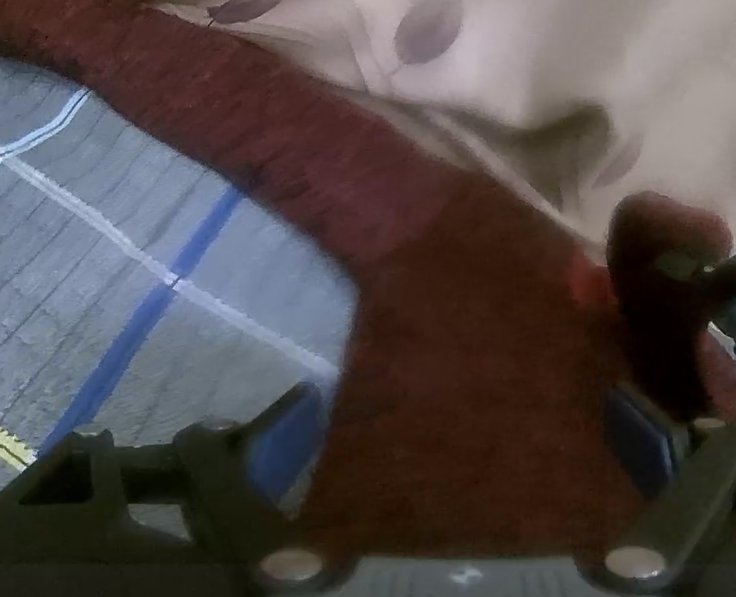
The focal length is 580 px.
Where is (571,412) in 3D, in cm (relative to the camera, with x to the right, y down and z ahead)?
(10.1, 6.0, 27.8)

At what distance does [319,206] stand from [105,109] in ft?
0.443

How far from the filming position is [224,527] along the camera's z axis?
0.071m

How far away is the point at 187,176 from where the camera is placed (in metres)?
0.290

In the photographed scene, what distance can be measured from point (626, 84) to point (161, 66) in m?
0.356

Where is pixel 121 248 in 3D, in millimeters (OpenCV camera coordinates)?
(-107, -19, 234)

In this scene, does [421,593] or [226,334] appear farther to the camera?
[226,334]

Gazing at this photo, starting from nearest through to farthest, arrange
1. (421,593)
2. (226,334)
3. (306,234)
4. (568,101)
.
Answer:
(421,593), (226,334), (306,234), (568,101)

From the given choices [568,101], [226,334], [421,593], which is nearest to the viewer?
[421,593]

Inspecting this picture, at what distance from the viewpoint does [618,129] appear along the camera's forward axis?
1.473ft

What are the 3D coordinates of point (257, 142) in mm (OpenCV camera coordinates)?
(-63, -85, 311)

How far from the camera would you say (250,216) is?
296 millimetres

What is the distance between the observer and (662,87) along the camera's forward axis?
0.439 m

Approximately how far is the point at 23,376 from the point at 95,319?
4.0 cm

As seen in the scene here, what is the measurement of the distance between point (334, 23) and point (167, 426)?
38.7cm

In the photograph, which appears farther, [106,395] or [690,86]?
[690,86]

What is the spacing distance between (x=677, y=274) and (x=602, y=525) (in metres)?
0.157

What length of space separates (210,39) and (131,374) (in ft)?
0.818

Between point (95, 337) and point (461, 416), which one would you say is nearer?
point (95, 337)

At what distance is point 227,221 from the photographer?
0.283 m

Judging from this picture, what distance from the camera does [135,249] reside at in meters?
0.238

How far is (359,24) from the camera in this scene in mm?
468

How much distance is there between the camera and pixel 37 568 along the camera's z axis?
5.8 cm
